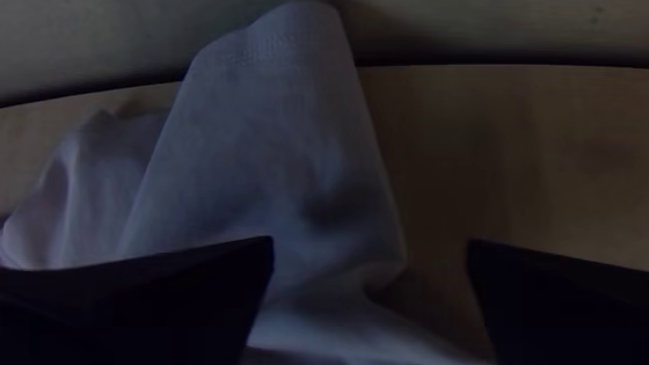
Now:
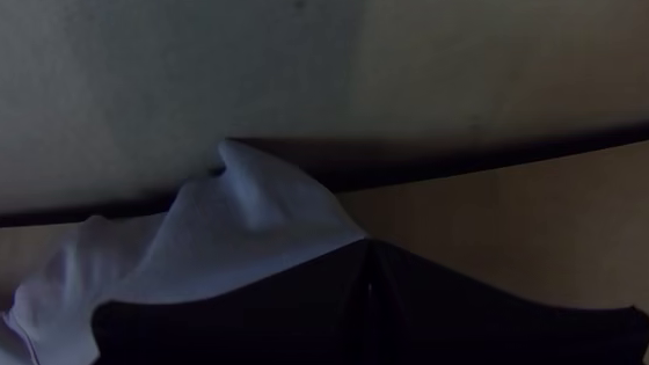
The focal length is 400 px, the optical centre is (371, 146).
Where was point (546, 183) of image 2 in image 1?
out of view
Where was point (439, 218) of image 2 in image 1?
[566, 101]
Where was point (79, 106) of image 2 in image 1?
out of view
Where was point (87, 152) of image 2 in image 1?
out of view
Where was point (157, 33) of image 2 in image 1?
out of view
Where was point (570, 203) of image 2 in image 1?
out of view
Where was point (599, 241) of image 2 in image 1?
out of view
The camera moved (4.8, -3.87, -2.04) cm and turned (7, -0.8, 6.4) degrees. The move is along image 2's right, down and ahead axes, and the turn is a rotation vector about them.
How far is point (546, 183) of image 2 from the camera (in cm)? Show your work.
Same point in image 1: out of view, so can't triangulate
Depth by eye ≈ 16.3 cm
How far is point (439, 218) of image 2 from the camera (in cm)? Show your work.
Same point in image 1: (566, 101)
Lens distortion: too large to triangulate
Depth by eye ≈ 16.2 cm
